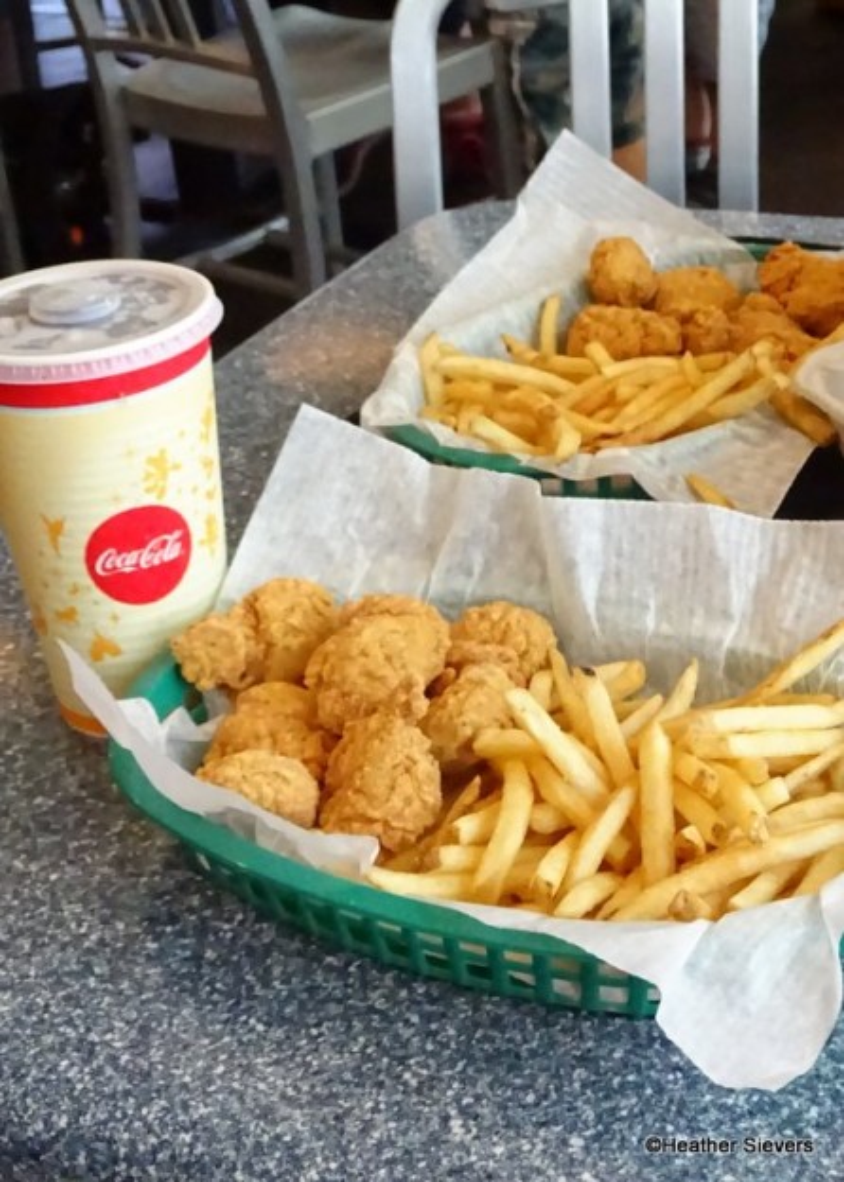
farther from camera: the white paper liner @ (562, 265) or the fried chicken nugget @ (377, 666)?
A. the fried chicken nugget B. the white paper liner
B. the white paper liner

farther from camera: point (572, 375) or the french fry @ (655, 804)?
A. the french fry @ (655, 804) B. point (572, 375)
B. point (572, 375)

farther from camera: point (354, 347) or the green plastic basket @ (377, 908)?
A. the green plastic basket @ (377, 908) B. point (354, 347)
B. point (354, 347)

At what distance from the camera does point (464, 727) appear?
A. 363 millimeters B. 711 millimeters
B. 711 millimeters

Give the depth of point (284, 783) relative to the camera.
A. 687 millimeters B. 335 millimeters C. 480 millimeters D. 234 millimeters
A. 687 millimeters

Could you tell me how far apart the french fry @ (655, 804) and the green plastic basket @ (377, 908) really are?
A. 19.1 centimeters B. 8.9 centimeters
B. 8.9 centimeters

